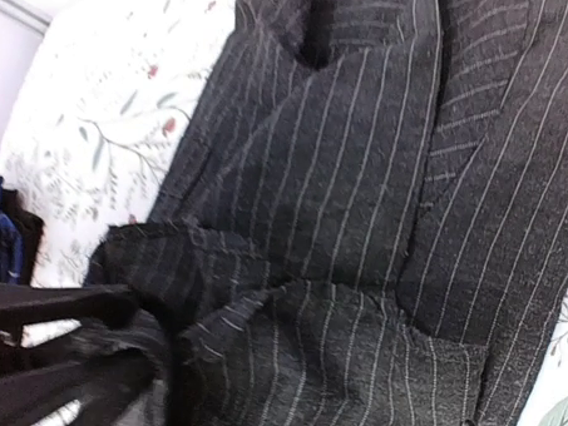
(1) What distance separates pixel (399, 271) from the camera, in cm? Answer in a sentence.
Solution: Pixel (399, 271) lies at roughly 17.0 centimetres from the camera.
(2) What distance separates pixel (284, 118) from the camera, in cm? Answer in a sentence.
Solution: Pixel (284, 118) lies at roughly 20.1 centimetres from the camera.
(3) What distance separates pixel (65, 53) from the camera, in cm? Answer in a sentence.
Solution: Pixel (65, 53) lies at roughly 49.9 centimetres from the camera.
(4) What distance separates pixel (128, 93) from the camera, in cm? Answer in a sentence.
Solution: Pixel (128, 93) lies at roughly 36.2 centimetres from the camera.
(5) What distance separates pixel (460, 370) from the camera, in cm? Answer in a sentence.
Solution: Pixel (460, 370) lies at roughly 13.0 centimetres from the camera.
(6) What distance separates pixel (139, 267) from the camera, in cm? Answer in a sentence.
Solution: Pixel (139, 267) lies at roughly 22.6 centimetres from the camera.
